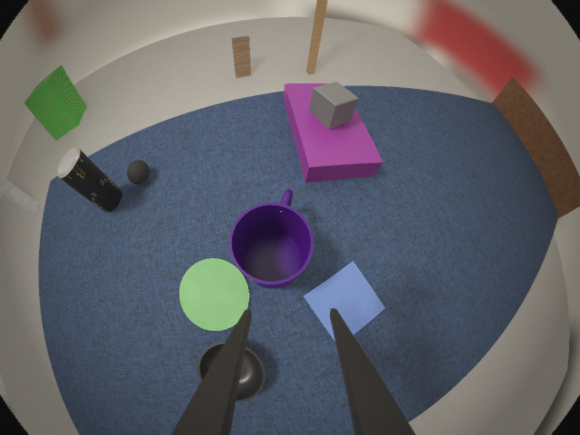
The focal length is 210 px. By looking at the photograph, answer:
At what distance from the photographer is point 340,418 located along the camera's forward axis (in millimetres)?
199

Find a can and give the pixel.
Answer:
(89, 180)

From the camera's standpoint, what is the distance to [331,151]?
0.31 m

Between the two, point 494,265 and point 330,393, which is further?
point 494,265

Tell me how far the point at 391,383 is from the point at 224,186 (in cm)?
40.5

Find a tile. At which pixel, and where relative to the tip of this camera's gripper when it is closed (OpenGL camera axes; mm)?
(345, 298), offset (75, -58, -160)

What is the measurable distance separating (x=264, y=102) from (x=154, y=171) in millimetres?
263

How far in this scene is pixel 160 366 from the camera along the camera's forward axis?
0.21 meters

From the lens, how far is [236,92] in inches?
67.47

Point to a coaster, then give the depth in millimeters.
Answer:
(214, 294), 256 millimeters

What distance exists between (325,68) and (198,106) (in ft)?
4.91

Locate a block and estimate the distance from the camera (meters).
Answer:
[333,104], 0.279 meters

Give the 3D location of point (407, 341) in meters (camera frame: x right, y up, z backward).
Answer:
(0.178, -0.188, -0.248)

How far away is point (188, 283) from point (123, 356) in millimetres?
180

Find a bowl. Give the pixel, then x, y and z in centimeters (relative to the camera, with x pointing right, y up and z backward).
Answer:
(248, 372), at (-5.4, -20.2, -22.0)

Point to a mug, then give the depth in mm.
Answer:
(271, 243), 289 mm

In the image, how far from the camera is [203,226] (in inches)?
11.60

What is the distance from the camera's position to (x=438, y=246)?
309mm

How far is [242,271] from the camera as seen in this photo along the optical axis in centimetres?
19.1

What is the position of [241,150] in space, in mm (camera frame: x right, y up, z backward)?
(-85, 116, -350)

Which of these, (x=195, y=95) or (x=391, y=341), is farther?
(x=195, y=95)

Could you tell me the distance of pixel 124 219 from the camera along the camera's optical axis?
0.938ft

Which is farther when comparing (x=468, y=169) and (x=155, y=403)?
(x=468, y=169)
